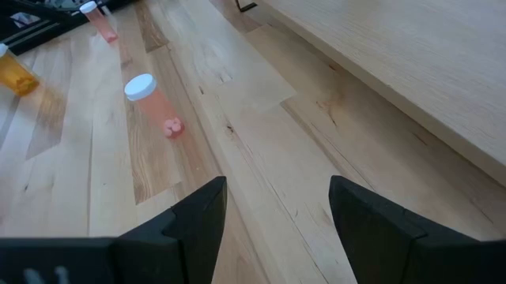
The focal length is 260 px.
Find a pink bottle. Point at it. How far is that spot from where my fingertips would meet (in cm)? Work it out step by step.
Where the fingertips would meet: pixel (281, 185), depth ≈ 10.9 cm
Pink bottle: pixel (143, 93), depth ≈ 21.6 cm
Ahead = object depth - fingertip depth = 21.6 - 10.9 = 10.7 cm
Right of the fingertips ≈ -10.6 cm
Down from the fingertips ≈ -6.0 cm
Straight-line distance = √(ahead² + right² + down²) = √(10.7² + (-10.6)² + (-6.0)²) = 16.2 cm
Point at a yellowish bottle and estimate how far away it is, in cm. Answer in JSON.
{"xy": [18, 79], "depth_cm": 41.4}
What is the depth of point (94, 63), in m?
0.430
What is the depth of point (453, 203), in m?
0.153
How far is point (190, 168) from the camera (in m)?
0.228
